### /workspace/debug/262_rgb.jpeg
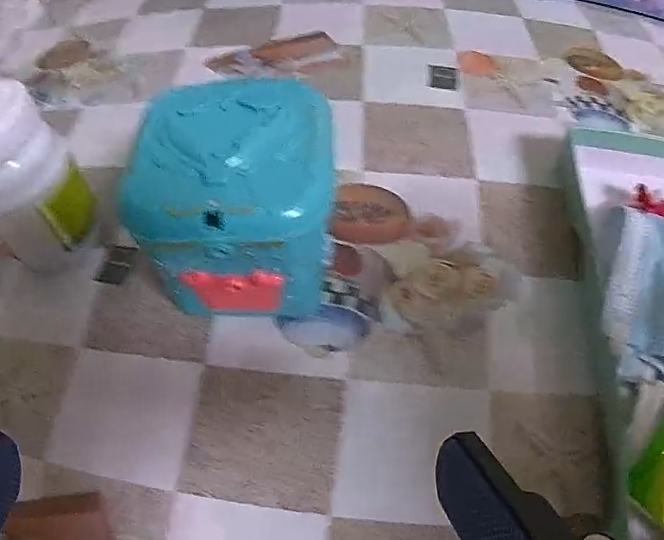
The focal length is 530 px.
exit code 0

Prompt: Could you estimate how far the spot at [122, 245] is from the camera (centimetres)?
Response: Looks like 27.5cm.

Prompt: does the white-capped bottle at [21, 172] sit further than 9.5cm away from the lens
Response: Yes.

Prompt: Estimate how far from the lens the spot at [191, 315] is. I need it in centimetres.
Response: Around 25.2cm.

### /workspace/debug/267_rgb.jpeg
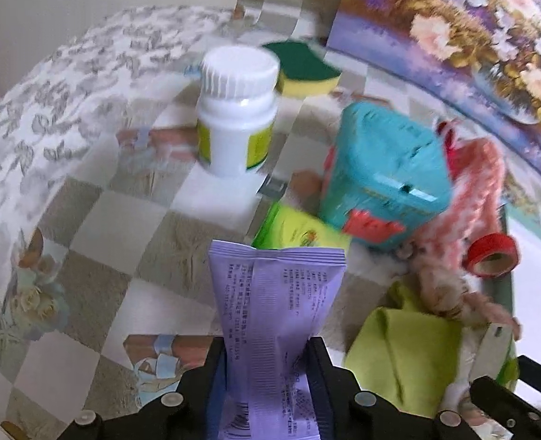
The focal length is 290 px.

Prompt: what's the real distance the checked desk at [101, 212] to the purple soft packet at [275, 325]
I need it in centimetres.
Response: It's about 18.7cm.

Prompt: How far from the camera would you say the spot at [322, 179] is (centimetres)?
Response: Close to 25.8cm.

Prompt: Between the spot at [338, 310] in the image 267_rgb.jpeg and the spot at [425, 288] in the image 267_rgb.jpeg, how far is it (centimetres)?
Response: Somewhere around 7.1cm.

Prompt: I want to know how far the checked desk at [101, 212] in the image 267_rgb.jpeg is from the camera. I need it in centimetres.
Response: Looks like 21.3cm.

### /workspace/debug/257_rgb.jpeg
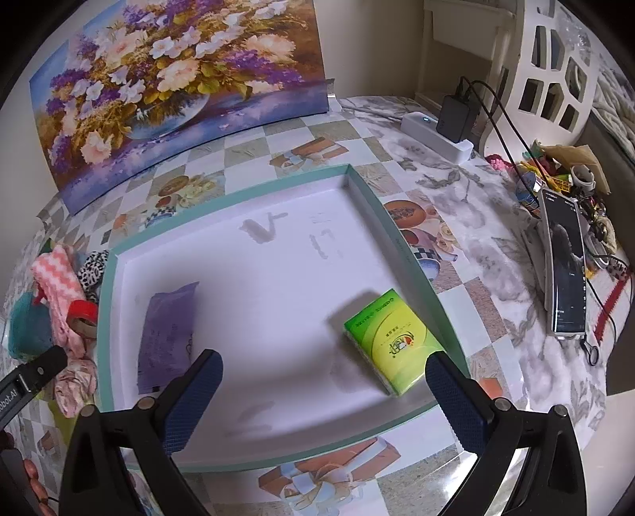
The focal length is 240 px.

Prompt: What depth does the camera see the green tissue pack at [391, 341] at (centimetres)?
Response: About 15.4cm from the camera.

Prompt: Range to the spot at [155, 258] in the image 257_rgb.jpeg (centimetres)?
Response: I'd estimate 22.5cm.

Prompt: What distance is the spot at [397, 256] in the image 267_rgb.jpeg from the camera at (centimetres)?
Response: Depth: 23.0cm.

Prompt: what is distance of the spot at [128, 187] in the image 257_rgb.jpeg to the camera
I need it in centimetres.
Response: Around 30.9cm.

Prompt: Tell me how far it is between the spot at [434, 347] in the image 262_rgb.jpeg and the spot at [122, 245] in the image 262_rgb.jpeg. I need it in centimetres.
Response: They're about 17.3cm apart.

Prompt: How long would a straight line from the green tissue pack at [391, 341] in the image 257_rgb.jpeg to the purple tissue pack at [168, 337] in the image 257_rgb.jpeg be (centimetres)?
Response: They're about 17.3cm apart.

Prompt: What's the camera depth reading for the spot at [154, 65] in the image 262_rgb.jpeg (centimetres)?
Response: 36.3cm.

